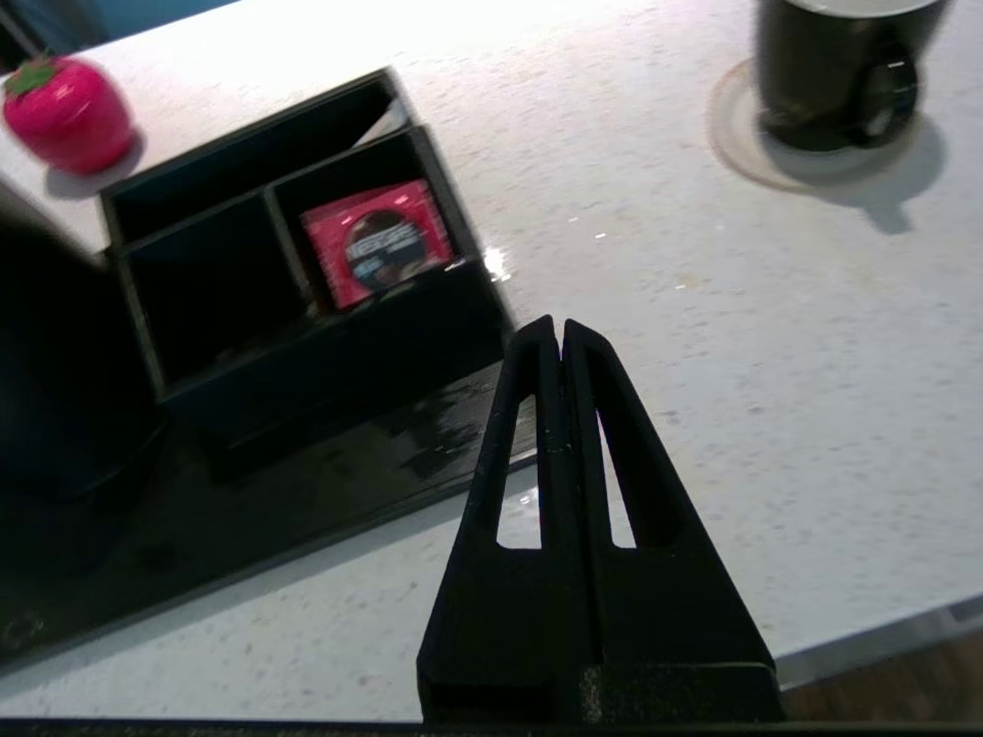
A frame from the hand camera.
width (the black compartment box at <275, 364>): 16.8 centimeters
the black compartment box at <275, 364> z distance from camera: 31.6 centimeters
